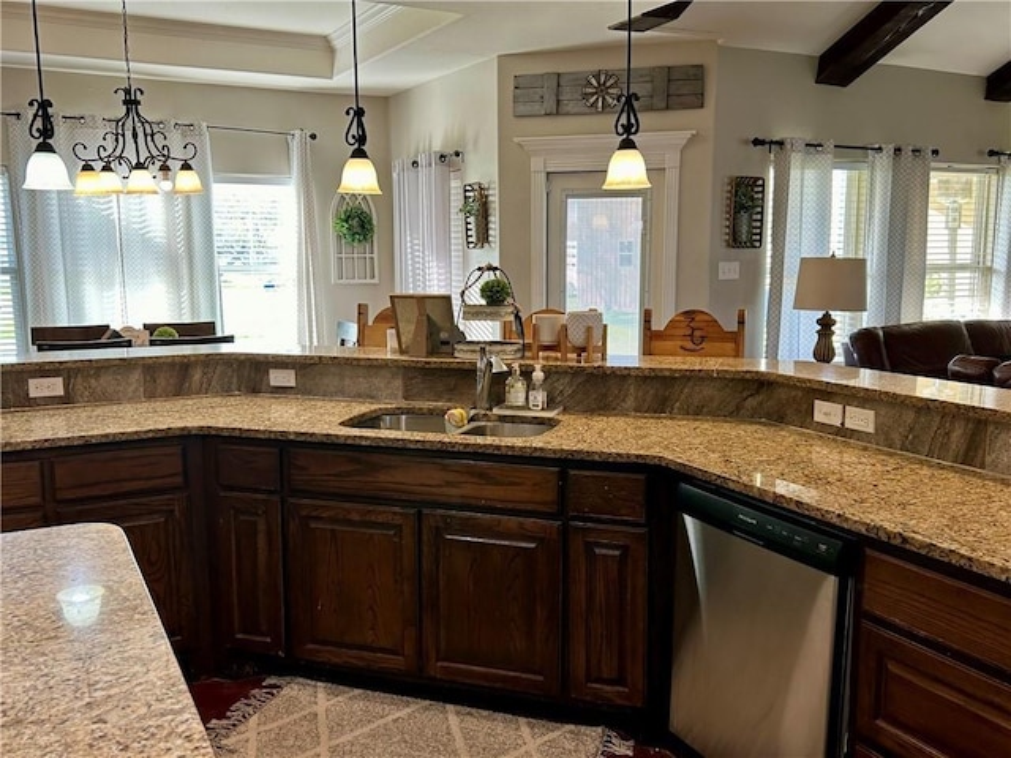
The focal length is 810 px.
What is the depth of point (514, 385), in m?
2.930
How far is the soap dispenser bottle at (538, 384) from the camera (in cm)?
290.8
